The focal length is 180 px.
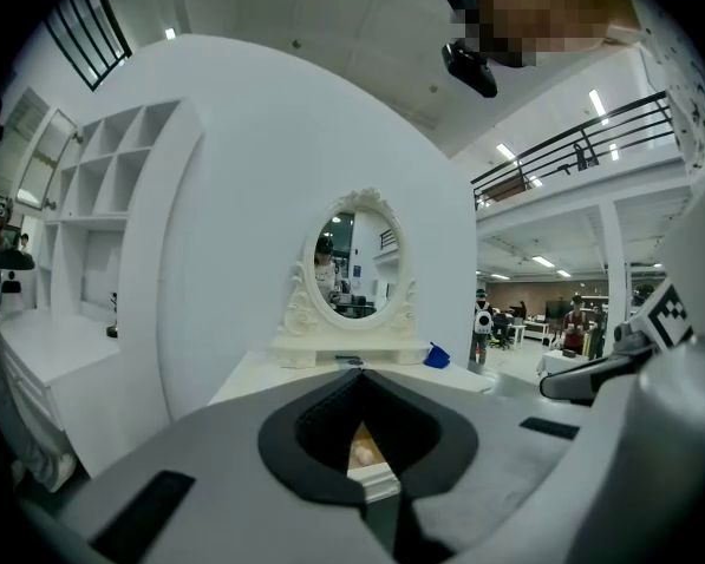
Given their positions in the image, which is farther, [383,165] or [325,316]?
[383,165]

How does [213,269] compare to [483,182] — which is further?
[483,182]

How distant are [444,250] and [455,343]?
62.5 centimetres

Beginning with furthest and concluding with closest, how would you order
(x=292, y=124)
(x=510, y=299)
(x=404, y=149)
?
(x=510, y=299), (x=404, y=149), (x=292, y=124)

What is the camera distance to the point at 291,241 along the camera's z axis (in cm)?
80.1

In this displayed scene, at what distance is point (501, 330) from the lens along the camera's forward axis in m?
4.561

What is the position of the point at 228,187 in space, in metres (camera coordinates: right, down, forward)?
(-0.609, -0.464, 0.723)

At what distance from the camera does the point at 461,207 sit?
1.133 metres

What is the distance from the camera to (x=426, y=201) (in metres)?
1.020

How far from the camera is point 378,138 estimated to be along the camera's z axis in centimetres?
94.4

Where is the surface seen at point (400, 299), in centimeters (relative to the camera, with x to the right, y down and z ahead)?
(25.2, 8.9, 90.6)

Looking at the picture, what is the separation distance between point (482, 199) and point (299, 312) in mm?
4539

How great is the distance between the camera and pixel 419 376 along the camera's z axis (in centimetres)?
66.4

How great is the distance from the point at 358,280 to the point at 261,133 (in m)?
0.971

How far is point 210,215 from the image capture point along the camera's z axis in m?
0.699

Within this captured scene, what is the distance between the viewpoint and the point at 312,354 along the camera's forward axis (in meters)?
0.671

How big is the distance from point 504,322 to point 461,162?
5130 millimetres
